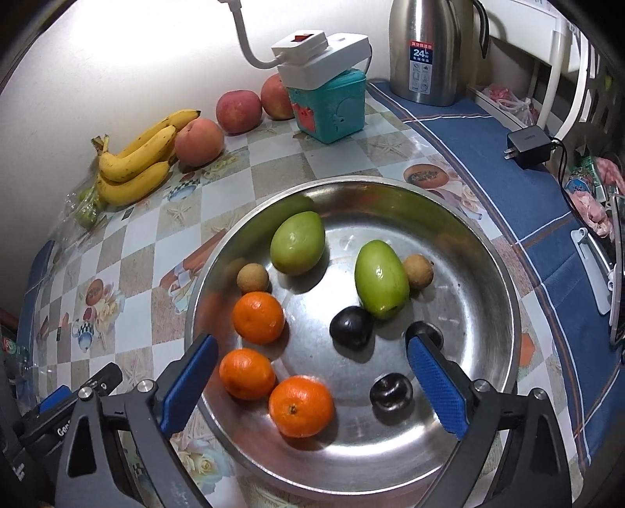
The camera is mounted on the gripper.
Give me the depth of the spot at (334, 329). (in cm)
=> ~14.9 centimetres.
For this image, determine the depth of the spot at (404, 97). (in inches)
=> ~12.2 inches.
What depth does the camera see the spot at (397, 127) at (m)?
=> ~0.265 metres.
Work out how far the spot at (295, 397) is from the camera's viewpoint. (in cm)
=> ~12.0 centimetres.
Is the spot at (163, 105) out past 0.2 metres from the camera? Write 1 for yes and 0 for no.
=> 1
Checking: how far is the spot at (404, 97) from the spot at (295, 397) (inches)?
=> ~17.5 inches.
